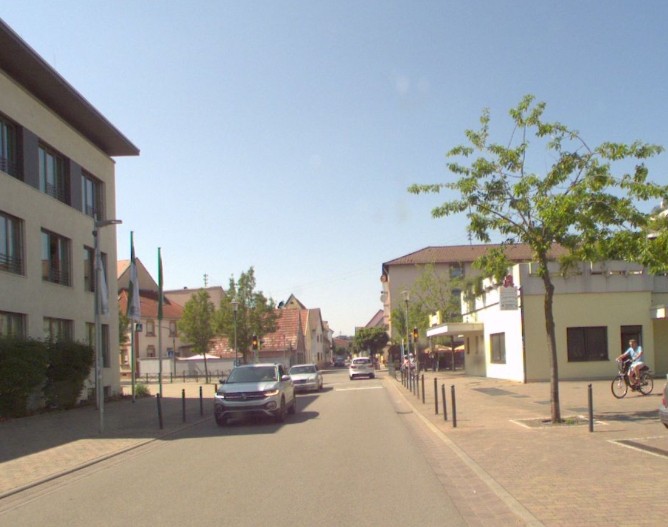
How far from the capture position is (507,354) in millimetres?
28075

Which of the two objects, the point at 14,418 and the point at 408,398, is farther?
the point at 408,398

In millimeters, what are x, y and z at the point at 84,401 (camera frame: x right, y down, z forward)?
(-9461, 5260, 22405)

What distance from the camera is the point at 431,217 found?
13.5 metres

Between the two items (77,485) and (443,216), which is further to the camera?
(443,216)

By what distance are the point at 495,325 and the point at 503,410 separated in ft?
50.7

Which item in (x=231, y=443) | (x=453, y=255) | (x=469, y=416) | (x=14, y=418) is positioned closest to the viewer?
(x=231, y=443)

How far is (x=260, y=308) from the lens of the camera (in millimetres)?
38605

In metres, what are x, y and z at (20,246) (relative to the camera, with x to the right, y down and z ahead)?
(-10.80, -0.46, 21.25)

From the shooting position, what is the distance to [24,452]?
36.8 feet

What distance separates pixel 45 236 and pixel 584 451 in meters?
21.2

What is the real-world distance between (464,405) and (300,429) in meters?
6.68

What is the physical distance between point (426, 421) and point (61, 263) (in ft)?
56.5

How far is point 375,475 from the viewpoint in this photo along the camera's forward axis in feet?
24.6

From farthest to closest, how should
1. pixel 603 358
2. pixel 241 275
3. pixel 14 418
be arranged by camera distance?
1. pixel 241 275
2. pixel 603 358
3. pixel 14 418

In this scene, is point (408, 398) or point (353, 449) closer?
point (353, 449)

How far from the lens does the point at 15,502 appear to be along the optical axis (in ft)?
23.1

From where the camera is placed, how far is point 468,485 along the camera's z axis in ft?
21.9

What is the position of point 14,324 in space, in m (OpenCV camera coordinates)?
(-10.96, 2.19, 20.82)

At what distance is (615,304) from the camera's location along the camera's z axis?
26.0 m

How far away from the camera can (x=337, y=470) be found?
7711 millimetres

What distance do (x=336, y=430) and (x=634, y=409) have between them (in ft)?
23.9

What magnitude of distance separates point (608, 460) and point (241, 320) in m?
33.2
